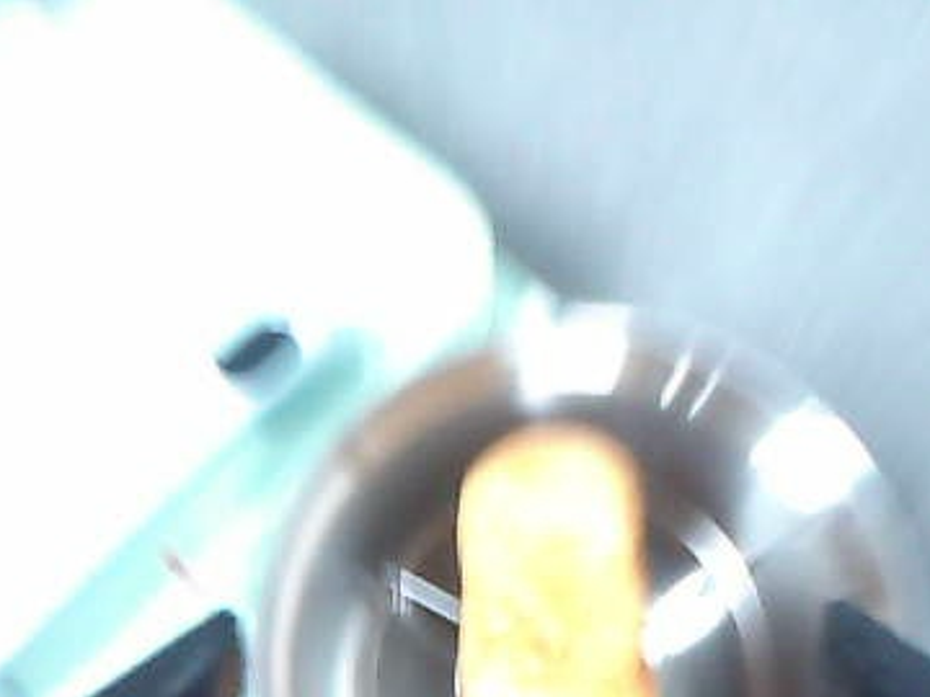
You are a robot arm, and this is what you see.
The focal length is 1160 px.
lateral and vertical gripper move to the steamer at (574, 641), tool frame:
right: 1.0 centimetres, then down: 8.6 centimetres
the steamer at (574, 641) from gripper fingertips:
15.1 centimetres
